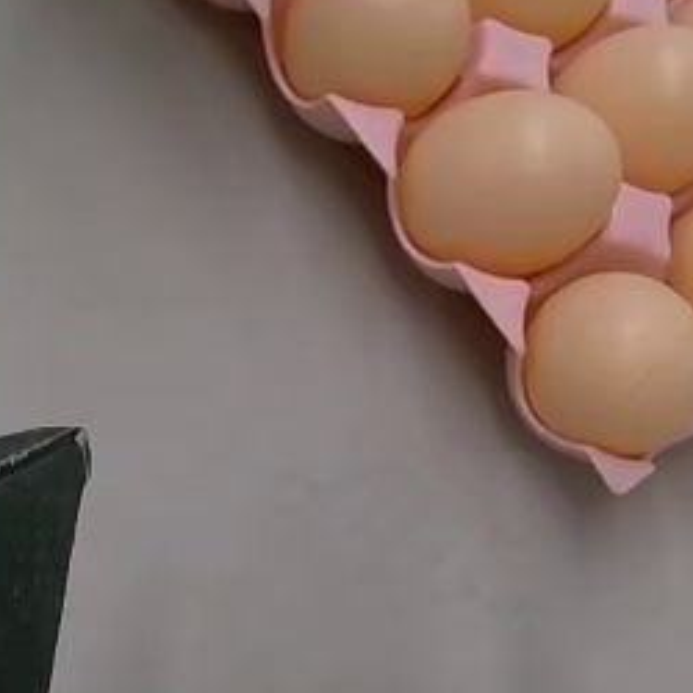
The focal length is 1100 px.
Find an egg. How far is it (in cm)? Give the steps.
Location: (508, 184)
Endpoints: (405, 154), (612, 206)
Apparent size = sqrt((612 - 405)^2 + (206 - 154)^2) = 213 px
Physical size ≈ 4.5 cm
Depth = focal length * physical size / apparent size = 1100 * 4.5 / 213 = 23.2 cm
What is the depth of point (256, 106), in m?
0.267
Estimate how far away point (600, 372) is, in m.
0.217
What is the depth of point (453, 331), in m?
0.256
